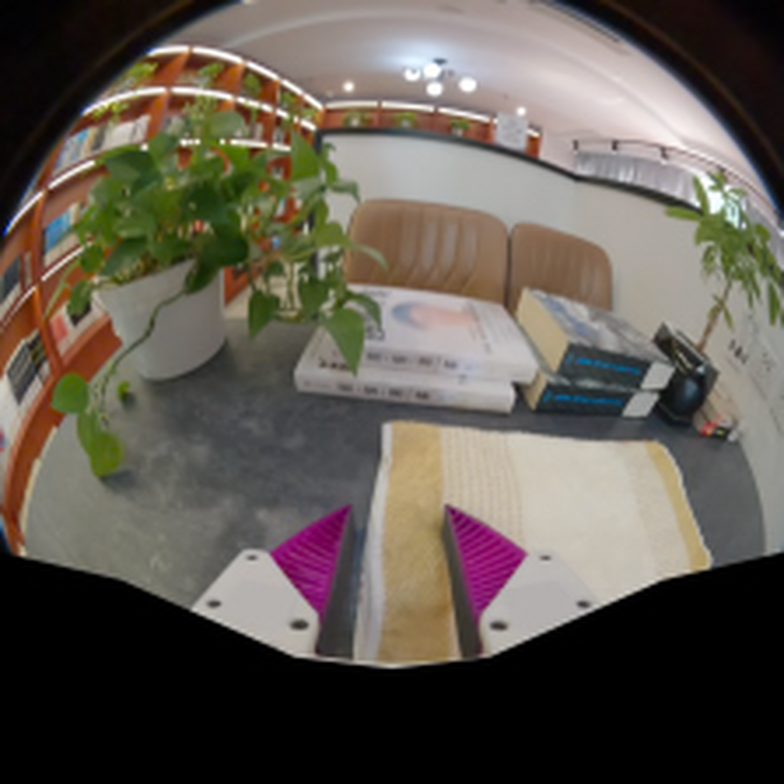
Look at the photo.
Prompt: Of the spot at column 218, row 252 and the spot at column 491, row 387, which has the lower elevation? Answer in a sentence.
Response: Of the spot at column 218, row 252 and the spot at column 491, row 387, the spot at column 491, row 387 is lower.

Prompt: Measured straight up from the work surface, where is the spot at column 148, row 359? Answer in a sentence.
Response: Relative to the work surface, the height of the spot at column 148, row 359 is 0.032 m.

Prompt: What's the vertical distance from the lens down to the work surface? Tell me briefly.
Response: The camera is 0.196 m above the work surface.

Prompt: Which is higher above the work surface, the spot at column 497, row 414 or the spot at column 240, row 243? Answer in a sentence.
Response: The one that's higher is the spot at column 240, row 243.

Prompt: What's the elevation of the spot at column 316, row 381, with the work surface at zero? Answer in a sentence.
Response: Measured up from the work surface, the spot at column 316, row 381 is at 0.015 m.

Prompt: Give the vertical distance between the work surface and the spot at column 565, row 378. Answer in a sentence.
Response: The spot at column 565, row 378 is 0.043 m above the work surface.

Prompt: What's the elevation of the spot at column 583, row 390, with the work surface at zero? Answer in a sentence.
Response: Measured up from the work surface, the spot at column 583, row 390 is at 0.033 m.

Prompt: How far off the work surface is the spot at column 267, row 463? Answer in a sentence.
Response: Measured up from the work surface, the spot at column 267, row 463 is at 0.000 m.

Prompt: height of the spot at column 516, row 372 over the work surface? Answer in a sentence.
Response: Measured up from the work surface, the spot at column 516, row 372 is at 0.039 m.

